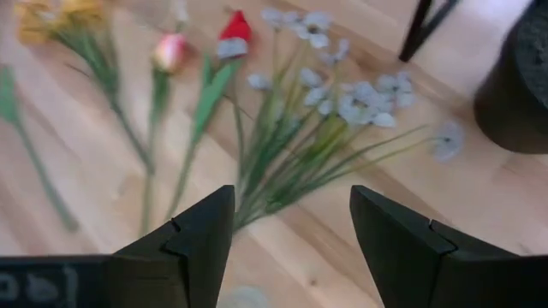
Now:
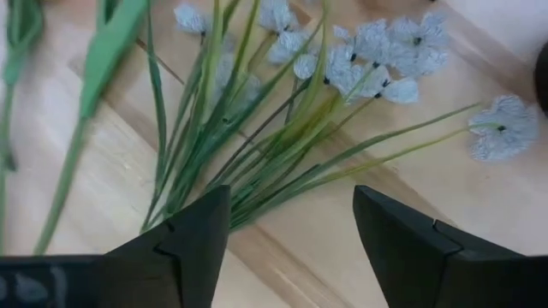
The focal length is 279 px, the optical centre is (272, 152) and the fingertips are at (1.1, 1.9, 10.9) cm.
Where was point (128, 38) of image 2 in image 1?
[220, 94]
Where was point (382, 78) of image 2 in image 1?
[372, 112]
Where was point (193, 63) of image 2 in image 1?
[259, 108]
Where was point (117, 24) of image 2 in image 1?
[215, 86]
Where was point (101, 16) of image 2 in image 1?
[205, 82]
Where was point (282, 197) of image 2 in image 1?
[313, 186]
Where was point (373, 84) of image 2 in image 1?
[367, 116]
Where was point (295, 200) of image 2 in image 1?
[322, 188]
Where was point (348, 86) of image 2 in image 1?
[351, 118]
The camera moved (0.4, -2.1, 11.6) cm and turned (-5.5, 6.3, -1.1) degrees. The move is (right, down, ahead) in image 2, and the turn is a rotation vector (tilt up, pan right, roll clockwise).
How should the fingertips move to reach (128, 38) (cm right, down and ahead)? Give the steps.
In image 1: (220, 94)
Lens distortion: small
Corrected for the turn = (220, 94) rotated by (5.5, -6.3, 1.1) degrees = (187, 62)
Disparity in x = 187 - 128 = 59 px
Pixels from centre = 187 - 272 = -85 px
Depth = (focal length * move right - pixels from centre * move ahead) / disparity = (279 * 0.4 - (-85) * 11.6) / 59 = (111.6 - (-986)) / 59 = 1097.6 / 59 = 18.6 cm
Right of the camera = (x - centre x) * depth / focal length = (128 - 272) * 18.6 / 279 = -9.6 cm
Down from the camera = (y - centre y) * depth / focal length = (38 - 152) * 18.6 / 279 = -7.6 cm
Offset = (right, down, depth) - fingertips = (-9.6, -7.6, 18.6) - (1.1, 1.9, 10.9) = (-10.7, -9.5, 7.7) cm
If I closed now, would that point be between the fingertips? no
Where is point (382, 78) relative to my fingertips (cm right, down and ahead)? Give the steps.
In image 1: (372, 112)
Lens distortion: small
Corrected for the turn = (372, 112) rotated by (5.5, -6.3, 1.1) degrees = (341, 88)
Disparity in x = 341 - 382 = -41 px
Pixels from centre = 341 - 272 = 69 px
Depth = (focal length * move right - pixels from centre * move ahead) / disparity = (279 * 0.4 - 69 * 11.6) / (-41) = (111.6 - 800.4) / (-41) = -688.8 / (-41) = 16.8 cm
Right of the camera = (x - centre x) * depth / focal length = (382 - 272) * 16.8 / 279 = 6.6 cm
Down from the camera = (y - centre y) * depth / focal length = (78 - 152) * 16.8 / 279 = -4.5 cm
Offset = (right, down, depth) - fingertips = (6.6, -4.5, 16.8) - (1.1, 1.9, 10.9) = (5.5, -6.4, 5.9) cm
If I closed now, would that point be between the fingertips? no
